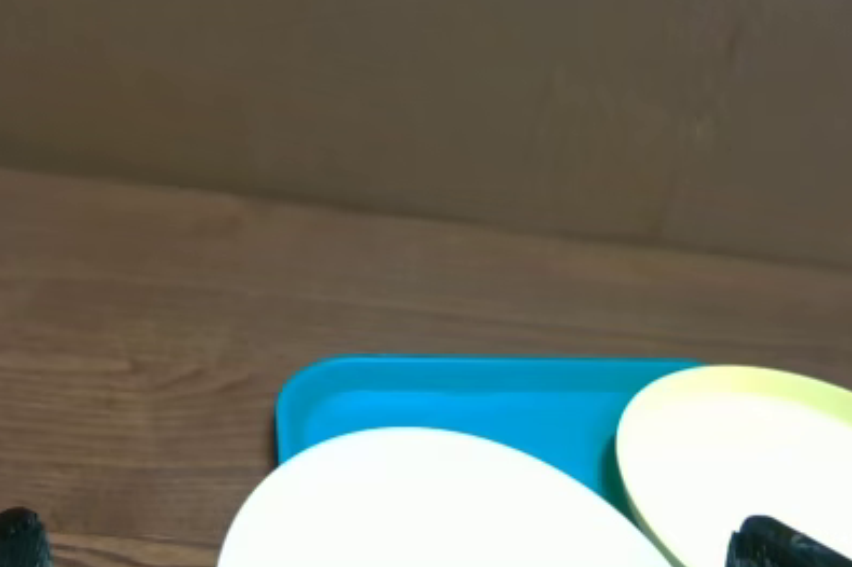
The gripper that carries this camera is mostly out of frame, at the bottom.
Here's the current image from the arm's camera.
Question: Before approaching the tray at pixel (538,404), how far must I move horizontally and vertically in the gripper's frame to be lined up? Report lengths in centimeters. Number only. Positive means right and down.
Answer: [8.7, 15.9]

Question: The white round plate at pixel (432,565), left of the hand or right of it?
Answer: right

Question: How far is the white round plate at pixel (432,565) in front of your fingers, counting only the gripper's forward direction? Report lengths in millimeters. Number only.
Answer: 135

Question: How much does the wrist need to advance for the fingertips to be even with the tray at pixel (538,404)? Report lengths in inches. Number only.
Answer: 10.4

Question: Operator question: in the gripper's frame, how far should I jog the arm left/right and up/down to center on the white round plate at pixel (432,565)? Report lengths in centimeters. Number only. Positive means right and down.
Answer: [1.9, 14.8]

